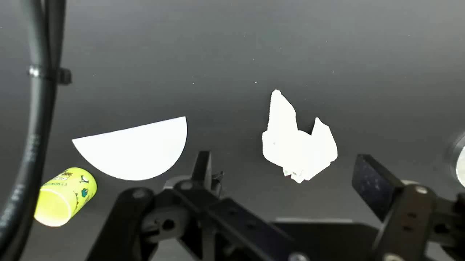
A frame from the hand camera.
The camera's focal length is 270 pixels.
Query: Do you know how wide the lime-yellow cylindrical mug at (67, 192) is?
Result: About 8.3 cm, judging by the image.
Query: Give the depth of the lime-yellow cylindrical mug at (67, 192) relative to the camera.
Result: Roughly 52.9 cm.
